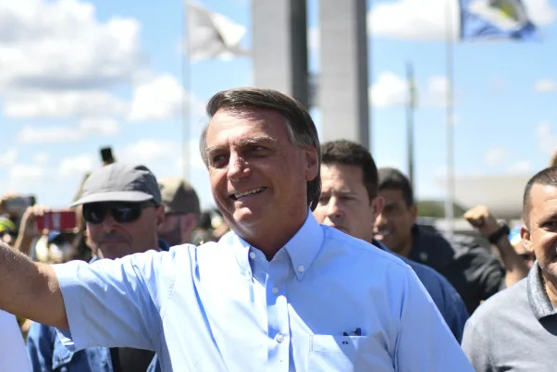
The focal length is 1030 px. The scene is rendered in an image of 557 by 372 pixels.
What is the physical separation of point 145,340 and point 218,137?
62 centimetres

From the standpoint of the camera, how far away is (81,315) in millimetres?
2752

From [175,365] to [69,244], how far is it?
18.8ft

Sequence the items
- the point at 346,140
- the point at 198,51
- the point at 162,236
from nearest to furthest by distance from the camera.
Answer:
1. the point at 346,140
2. the point at 162,236
3. the point at 198,51

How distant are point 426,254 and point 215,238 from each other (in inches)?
168

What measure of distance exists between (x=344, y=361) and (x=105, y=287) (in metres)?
0.68

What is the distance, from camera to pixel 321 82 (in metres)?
29.7

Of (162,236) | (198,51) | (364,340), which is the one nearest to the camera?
(364,340)

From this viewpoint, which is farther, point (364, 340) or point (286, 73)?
point (286, 73)

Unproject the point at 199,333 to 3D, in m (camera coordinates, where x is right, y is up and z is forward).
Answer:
(-0.21, -0.40, 2.79)

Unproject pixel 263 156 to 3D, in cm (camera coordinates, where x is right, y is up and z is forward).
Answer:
(-4, 8, 281)

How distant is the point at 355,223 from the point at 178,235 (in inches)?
72.2

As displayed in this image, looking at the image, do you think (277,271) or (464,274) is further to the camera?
(464,274)

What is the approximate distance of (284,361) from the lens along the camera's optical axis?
8.84ft

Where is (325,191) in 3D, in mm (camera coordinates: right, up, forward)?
(223, -24, 4925)

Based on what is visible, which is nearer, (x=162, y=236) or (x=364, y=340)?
(x=364, y=340)

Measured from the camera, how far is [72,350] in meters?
2.84

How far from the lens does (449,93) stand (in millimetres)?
30547

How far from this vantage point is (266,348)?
2716 mm

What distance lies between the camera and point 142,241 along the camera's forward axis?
461cm

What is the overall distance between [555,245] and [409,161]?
45.5 meters

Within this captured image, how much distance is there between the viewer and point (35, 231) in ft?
22.5

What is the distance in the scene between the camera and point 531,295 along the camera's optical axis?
4.10 m
